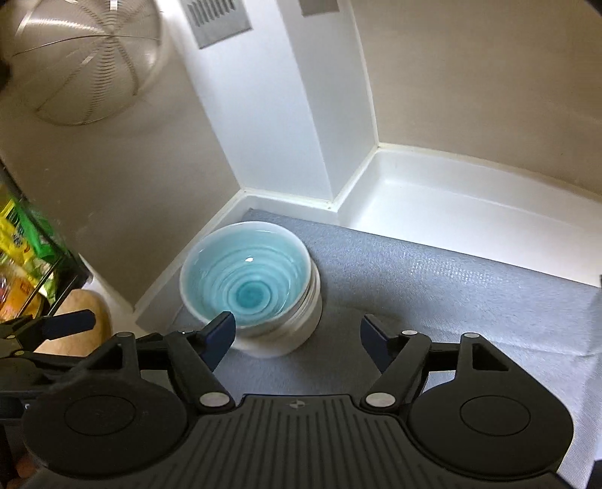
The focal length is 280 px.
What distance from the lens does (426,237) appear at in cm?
32.8

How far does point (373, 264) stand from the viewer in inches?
12.11

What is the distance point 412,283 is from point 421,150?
203mm

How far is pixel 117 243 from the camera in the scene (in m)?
0.265

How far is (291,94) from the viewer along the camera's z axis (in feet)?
0.804

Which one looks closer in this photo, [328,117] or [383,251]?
[328,117]

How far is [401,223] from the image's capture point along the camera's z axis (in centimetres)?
35.5

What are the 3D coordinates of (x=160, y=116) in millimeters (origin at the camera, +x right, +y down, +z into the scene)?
(-154, -150, 264)

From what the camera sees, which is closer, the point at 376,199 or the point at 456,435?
the point at 456,435

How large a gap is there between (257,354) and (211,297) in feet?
0.244

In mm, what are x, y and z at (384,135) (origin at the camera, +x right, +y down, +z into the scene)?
(126, -168, 377)

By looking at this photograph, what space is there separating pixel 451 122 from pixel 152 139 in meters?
0.367

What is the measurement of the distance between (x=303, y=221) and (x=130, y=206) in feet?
0.702

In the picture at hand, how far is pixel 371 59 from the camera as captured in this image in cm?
29.4

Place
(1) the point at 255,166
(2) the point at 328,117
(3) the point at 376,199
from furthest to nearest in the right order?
(3) the point at 376,199 > (1) the point at 255,166 > (2) the point at 328,117

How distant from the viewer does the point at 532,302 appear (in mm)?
221

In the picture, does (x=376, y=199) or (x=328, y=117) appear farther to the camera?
(x=376, y=199)

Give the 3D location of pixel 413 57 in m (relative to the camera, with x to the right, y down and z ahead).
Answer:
(0.140, -0.235, 0.265)

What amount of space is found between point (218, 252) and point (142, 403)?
0.829 feet

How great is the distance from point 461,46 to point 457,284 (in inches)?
10.84

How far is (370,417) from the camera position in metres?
0.051

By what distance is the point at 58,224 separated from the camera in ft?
0.658

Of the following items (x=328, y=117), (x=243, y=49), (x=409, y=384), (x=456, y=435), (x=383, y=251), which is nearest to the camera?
(x=456, y=435)
